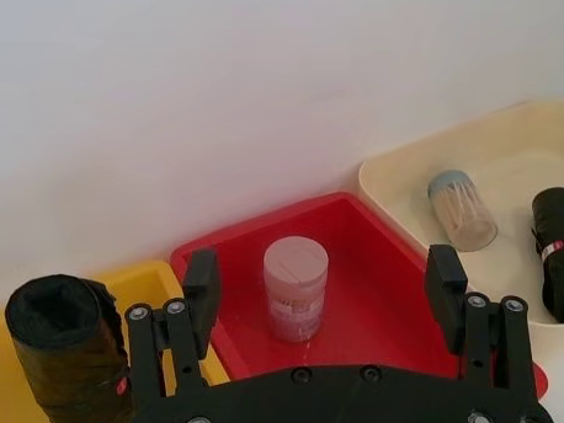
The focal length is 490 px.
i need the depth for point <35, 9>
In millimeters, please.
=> It's roughly 269 millimeters from the lens.
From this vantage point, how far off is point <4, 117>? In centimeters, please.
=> Depth: 28.9 centimeters.
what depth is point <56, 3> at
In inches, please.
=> Roughly 10.7 inches from the viewpoint.
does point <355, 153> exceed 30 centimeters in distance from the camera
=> yes
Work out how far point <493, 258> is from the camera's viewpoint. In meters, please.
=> Its depth is about 0.513 meters.
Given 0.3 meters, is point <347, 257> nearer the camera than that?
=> no
